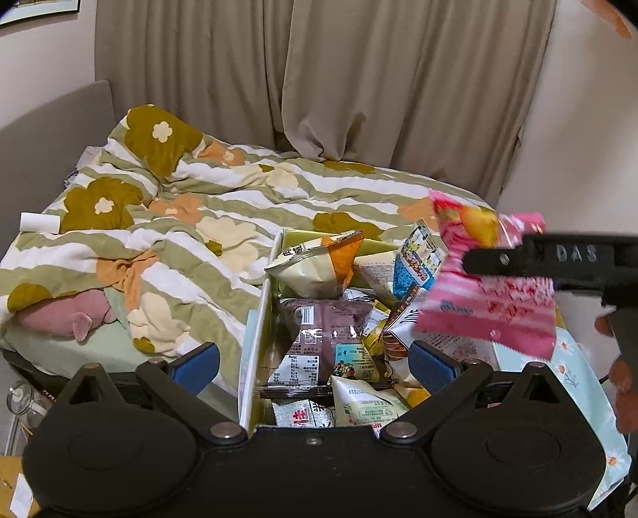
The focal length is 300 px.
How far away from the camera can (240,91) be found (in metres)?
1.12

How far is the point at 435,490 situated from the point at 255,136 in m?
1.48

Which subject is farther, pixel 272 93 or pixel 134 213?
pixel 272 93

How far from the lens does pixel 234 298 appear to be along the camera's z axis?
638 millimetres

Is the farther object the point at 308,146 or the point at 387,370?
the point at 308,146

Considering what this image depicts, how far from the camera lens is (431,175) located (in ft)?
4.66

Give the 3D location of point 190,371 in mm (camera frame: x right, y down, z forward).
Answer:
(-50, 38, 109)

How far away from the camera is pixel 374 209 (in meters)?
1.02

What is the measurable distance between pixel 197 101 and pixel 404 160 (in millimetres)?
1075

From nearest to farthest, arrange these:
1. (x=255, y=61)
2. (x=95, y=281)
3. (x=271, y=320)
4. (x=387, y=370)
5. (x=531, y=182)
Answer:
(x=387, y=370), (x=271, y=320), (x=95, y=281), (x=255, y=61), (x=531, y=182)

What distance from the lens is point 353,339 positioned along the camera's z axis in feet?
0.84

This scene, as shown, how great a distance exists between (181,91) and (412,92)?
108.0 centimetres

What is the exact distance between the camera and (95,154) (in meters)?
0.85

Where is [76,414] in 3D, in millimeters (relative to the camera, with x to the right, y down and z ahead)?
(-62, 36, 52)

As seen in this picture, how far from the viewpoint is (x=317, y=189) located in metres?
1.07

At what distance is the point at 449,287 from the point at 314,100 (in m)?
1.23

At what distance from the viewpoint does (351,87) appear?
3.527 ft

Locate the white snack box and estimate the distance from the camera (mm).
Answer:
(264,326), 266 mm
